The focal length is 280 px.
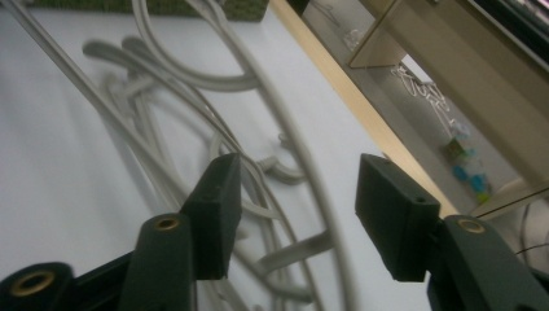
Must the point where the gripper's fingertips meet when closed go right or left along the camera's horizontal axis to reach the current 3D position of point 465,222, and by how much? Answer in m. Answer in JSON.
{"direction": "right", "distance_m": 0.037}

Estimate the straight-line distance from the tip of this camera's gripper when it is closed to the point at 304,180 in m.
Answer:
0.234

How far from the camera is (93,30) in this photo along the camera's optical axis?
36.3 centimetres

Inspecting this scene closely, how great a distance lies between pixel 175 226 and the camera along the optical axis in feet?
0.217

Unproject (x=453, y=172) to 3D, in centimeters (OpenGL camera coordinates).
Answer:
(107.6, -10.5, -167.5)

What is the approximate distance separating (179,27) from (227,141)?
22.1 centimetres

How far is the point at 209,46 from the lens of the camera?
1.423 ft

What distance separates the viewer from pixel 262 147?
362mm

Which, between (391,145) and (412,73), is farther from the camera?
(412,73)

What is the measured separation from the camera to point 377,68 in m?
2.041

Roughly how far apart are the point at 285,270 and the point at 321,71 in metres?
0.390

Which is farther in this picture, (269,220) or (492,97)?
(492,97)

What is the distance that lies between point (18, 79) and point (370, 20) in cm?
264.6

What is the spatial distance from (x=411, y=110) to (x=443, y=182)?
21.40 inches

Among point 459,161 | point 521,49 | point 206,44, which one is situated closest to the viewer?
point 206,44

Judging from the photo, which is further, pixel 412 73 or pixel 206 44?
pixel 412 73

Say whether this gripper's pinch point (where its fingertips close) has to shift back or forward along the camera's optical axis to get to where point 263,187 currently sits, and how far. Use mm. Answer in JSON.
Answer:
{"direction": "forward", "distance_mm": 209}

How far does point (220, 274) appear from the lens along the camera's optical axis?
73mm

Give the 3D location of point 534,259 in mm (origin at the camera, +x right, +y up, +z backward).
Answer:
(1361, -546, -1467)

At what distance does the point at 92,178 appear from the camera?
10.33 inches

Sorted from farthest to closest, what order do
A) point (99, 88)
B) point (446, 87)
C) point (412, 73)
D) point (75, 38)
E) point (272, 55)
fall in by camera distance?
point (412, 73) → point (446, 87) → point (272, 55) → point (75, 38) → point (99, 88)

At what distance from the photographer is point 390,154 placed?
1.587ft

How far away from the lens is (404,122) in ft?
5.827

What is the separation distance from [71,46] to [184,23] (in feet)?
0.540

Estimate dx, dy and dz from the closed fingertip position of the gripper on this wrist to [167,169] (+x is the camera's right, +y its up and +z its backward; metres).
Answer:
(-0.120, -0.008, -0.183)

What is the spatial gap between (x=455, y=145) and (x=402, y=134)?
371 millimetres

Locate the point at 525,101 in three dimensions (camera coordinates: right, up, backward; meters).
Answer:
(1.074, 0.230, -1.196)
